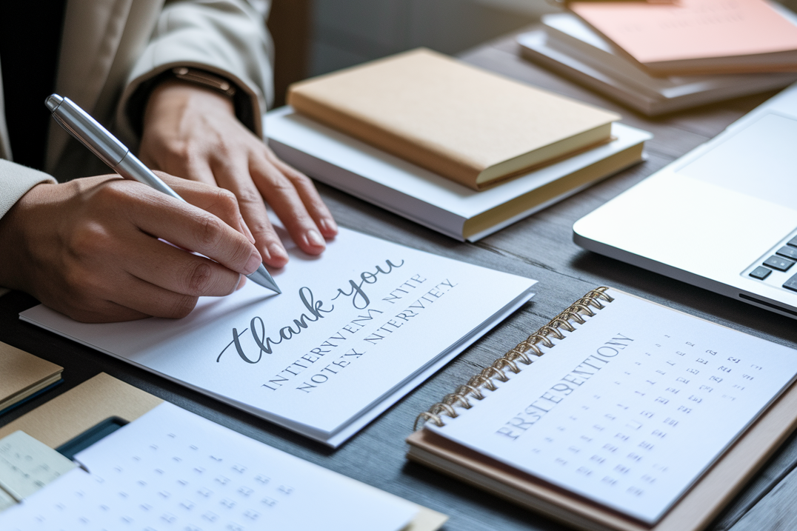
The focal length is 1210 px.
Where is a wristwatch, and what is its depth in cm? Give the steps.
Location: (204, 80)
Opposite edges: (171, 69), (235, 90)
Span in the image = √((235 - 171)² + (90 - 69)²) = 67 px
Actual span ≈ 4.0 cm
Depth = focal length · actual span / span in the image = 1210 · 4.0 / 67 = 72.2 cm
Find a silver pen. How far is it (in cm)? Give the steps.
Location: (122, 158)
Opposite edges: (46, 98), (279, 291)
Span in the image = √((279 - 46)² + (291 - 98)²) = 303 px
Actual span ≈ 13.9 cm
Depth = focal length · actual span / span in the image = 1210 · 13.9 / 303 = 55.5 cm
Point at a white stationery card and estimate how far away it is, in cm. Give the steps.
Location: (316, 335)
Opposite edges: (24, 320), (529, 297)
Span in the image = √((529 - 24)² + (320 - 297)²) = 506 px
Actual span ≈ 22.6 cm
Depth = focal length · actual span / span in the image = 1210 · 22.6 / 506 = 54.0 cm
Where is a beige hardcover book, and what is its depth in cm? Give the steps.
Location: (452, 117)
Opposite edges: (289, 91), (606, 140)
Span in the image = √((606 - 289)² + (140 - 91)²) = 321 px
Actual span ≈ 18.4 cm
Depth = focal length · actual span / span in the image = 1210 · 18.4 / 321 = 69.4 cm
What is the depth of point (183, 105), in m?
0.683
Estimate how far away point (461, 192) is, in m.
0.638
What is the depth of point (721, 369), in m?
0.512
